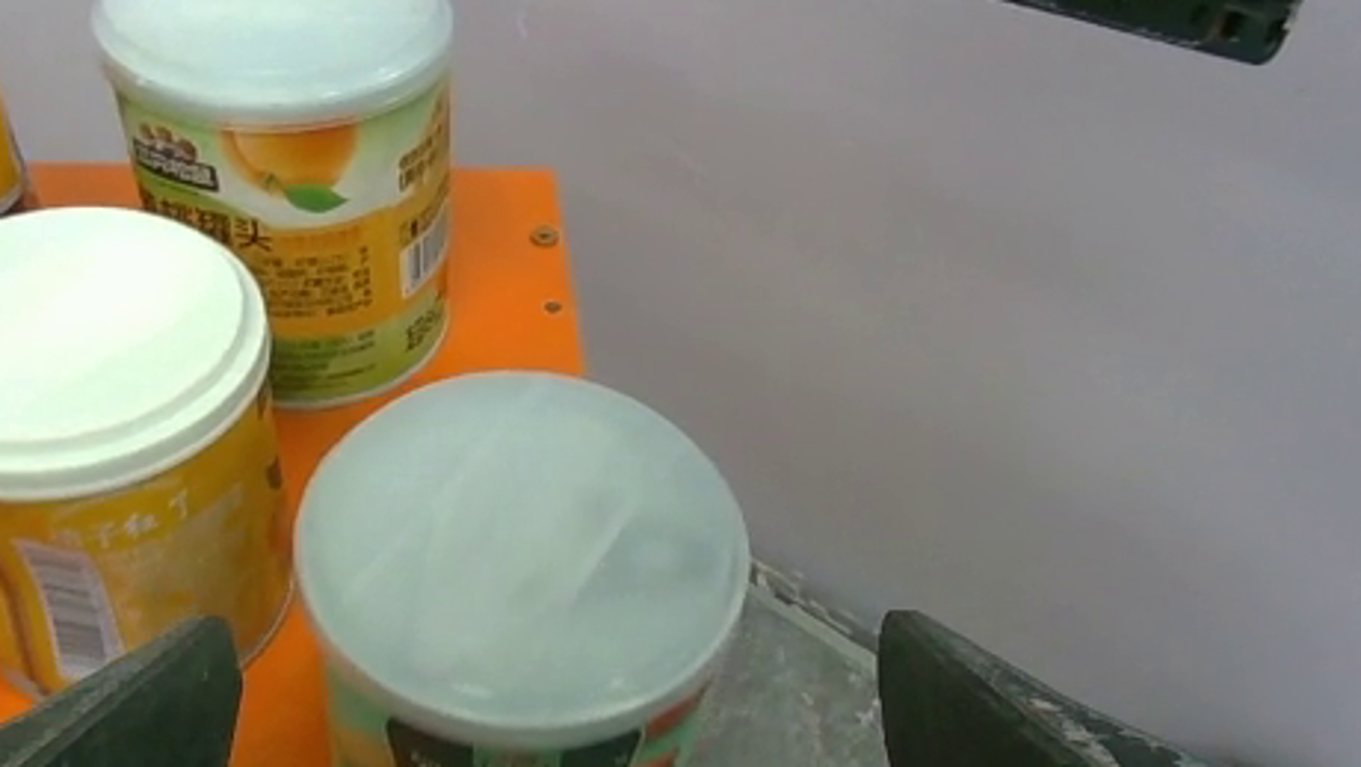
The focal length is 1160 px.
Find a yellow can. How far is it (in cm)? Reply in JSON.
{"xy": [81, 493], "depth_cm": 17.6}
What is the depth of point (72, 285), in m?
0.194
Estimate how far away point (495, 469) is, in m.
0.179
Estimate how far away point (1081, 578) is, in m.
0.613
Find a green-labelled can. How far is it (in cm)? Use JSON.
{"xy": [519, 670], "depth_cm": 15.6}
